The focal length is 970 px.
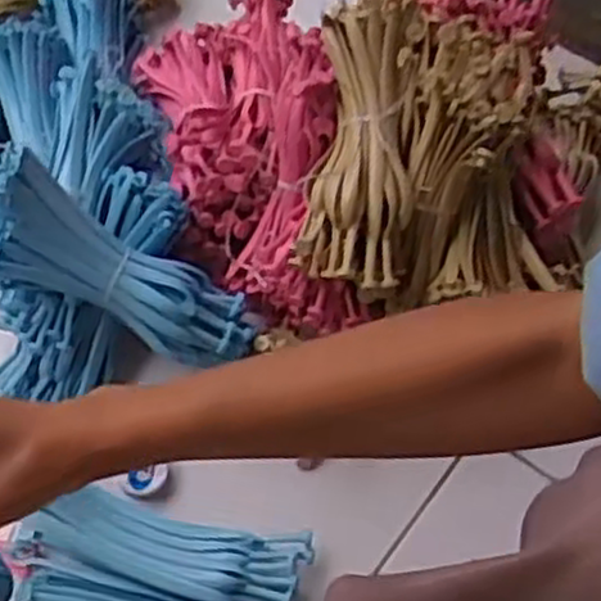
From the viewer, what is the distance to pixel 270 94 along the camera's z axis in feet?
2.510

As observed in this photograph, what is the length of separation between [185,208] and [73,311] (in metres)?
0.114

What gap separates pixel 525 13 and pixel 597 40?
0.480 feet

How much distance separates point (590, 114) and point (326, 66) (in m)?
0.253

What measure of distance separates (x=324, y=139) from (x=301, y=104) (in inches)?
1.28

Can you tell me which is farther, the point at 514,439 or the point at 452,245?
the point at 452,245

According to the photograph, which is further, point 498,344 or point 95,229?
point 95,229

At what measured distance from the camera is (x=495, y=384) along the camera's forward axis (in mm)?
393

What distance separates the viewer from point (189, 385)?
412 millimetres

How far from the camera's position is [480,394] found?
39.6 cm

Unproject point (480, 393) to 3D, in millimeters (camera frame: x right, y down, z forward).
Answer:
(74, 38, 396)

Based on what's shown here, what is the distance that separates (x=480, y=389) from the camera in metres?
0.395

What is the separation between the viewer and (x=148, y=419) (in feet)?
1.316

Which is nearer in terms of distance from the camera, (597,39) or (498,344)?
(498,344)

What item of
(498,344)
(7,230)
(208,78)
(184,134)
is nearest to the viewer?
(498,344)

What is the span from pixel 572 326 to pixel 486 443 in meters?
0.066

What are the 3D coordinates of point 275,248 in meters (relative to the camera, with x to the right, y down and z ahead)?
(-0.018, -0.036, 0.687)

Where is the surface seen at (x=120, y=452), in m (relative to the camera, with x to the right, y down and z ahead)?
(-0.076, 0.064, 0.401)

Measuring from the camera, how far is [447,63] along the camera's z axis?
661 millimetres

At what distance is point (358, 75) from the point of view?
0.687 m

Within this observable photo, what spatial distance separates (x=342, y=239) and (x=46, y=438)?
31.2cm

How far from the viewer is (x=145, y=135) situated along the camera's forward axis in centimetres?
74.7

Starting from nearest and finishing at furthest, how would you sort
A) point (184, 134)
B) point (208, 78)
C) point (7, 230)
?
point (7, 230) → point (184, 134) → point (208, 78)
